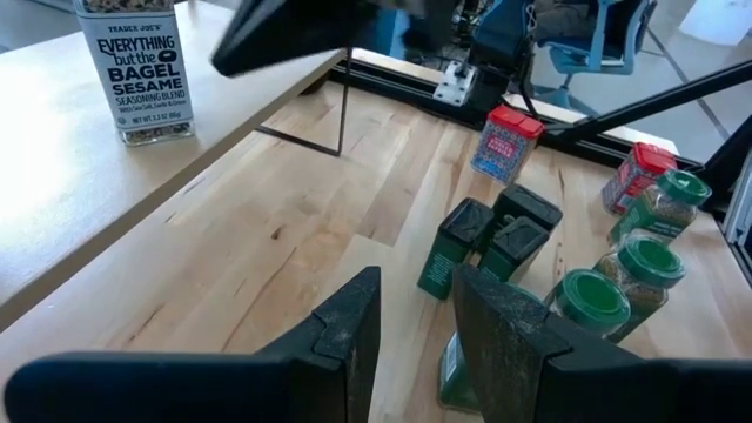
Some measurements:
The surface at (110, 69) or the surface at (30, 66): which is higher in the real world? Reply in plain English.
It's the surface at (110, 69).
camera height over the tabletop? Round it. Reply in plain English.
The camera is at 0.29 m.
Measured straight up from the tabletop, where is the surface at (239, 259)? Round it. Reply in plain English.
It's 0.00 m up.
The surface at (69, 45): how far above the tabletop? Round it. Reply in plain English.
Its height is 0.15 m.
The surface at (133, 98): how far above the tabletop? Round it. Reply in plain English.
It's 0.18 m up.
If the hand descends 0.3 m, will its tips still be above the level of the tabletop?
no
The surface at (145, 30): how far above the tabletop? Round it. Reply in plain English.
Its height is 0.22 m.
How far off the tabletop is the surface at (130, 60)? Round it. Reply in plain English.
It's 0.20 m up.
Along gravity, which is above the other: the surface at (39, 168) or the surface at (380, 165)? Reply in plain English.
The surface at (39, 168) is higher.
